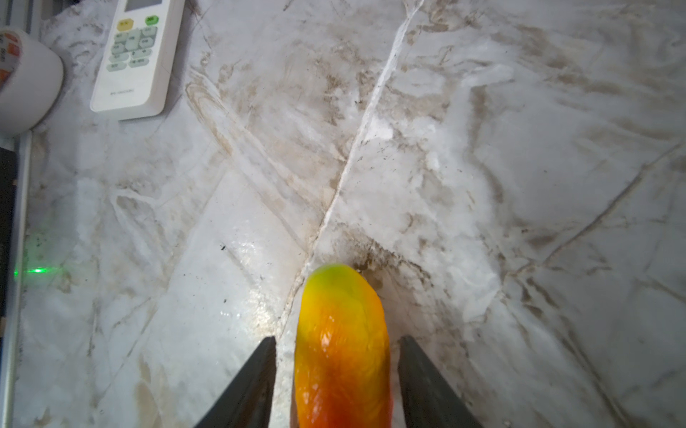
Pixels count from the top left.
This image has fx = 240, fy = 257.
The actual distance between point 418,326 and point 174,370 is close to 14.2 centimeters.
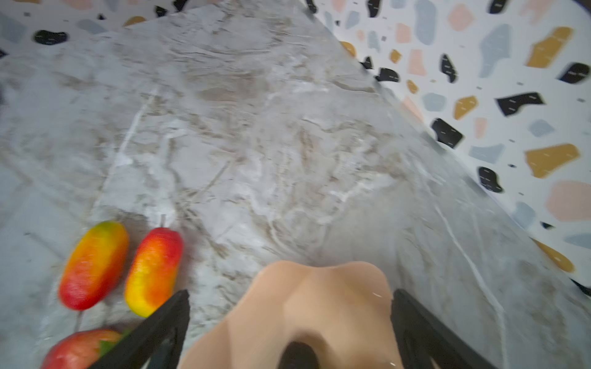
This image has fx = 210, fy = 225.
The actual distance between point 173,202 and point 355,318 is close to 25.3 centimeters.
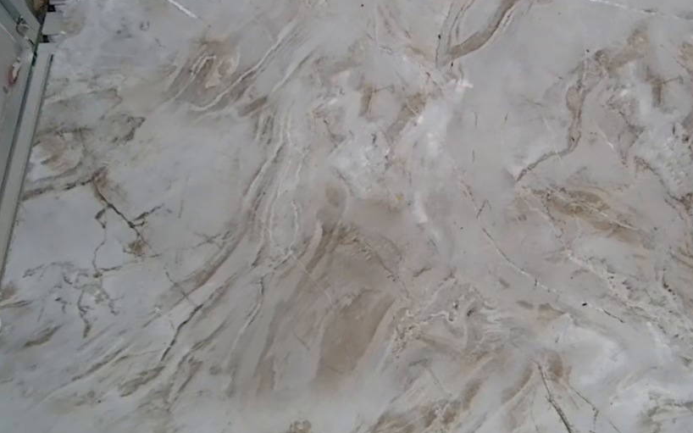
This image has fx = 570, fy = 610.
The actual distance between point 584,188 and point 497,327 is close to 10.9 centimeters.
